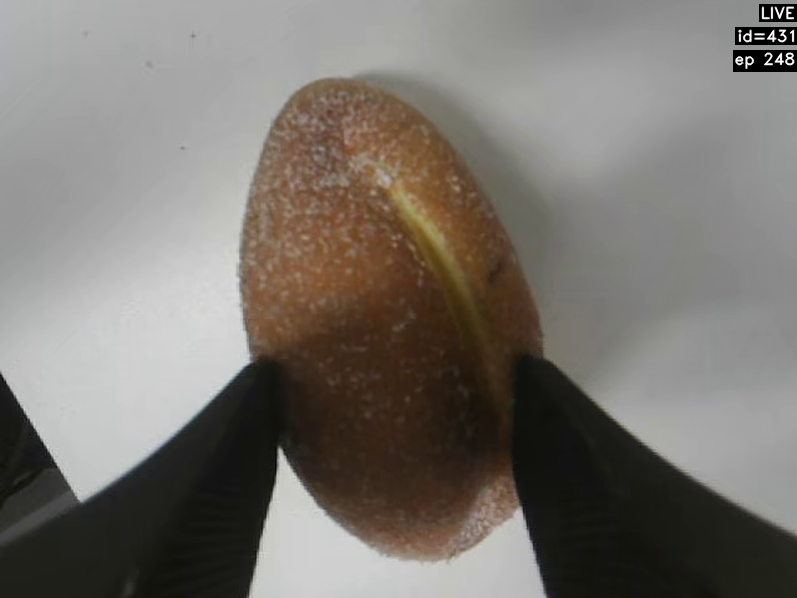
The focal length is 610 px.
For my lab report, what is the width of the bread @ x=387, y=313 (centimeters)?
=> 5.2 centimeters
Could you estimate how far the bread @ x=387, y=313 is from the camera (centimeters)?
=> 11.1 centimeters
